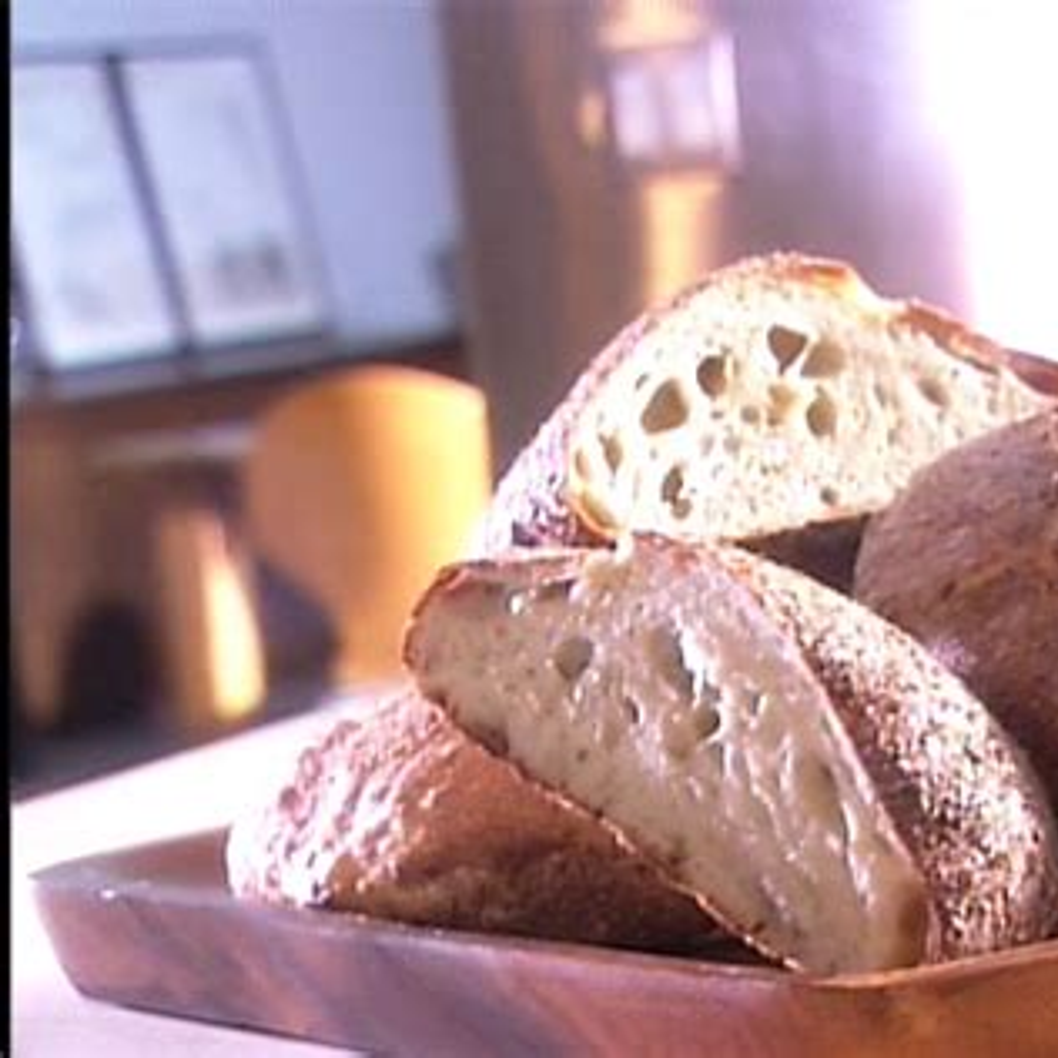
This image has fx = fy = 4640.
I'd like the real length of the sliced bread half seen at 754,748, please.

0.20m

